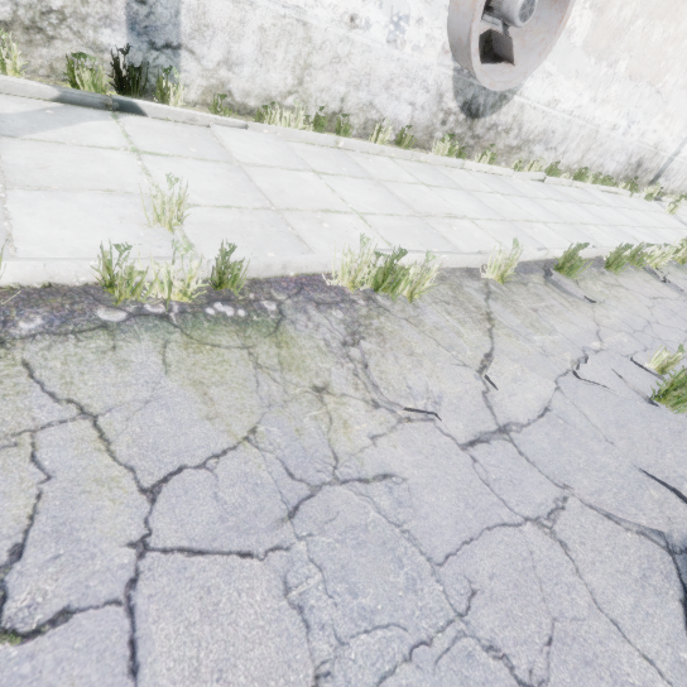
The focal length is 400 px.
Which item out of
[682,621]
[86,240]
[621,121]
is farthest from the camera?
[621,121]

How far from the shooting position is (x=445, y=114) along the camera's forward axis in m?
7.63

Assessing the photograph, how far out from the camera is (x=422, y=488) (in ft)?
6.84

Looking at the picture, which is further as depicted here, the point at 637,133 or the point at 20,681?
the point at 637,133

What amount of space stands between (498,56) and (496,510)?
832 centimetres

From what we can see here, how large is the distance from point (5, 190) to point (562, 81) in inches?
403

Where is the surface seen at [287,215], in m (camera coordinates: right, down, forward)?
(-0.54, -1.24, 3.95)

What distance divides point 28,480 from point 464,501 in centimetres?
193

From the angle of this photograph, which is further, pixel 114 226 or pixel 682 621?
pixel 114 226

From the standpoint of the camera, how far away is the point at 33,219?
2675 millimetres

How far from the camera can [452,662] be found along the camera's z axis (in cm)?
154

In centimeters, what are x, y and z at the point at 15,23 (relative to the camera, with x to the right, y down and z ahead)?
(-325, -319, 419)

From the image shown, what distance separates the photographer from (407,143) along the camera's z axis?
729 centimetres

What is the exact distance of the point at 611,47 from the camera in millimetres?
8669

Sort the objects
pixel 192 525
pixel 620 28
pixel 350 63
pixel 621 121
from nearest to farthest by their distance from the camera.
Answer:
1. pixel 192 525
2. pixel 350 63
3. pixel 620 28
4. pixel 621 121

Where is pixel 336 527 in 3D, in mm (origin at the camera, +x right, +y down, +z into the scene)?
(-27, 821, 1800)

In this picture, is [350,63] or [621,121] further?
[621,121]

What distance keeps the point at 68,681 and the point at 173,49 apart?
598cm

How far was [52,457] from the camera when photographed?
5.49 feet

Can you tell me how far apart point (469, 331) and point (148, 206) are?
2746mm

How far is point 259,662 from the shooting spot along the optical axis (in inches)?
54.1

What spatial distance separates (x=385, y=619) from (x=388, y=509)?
0.46 m

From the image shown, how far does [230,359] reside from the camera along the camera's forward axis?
2.35 metres
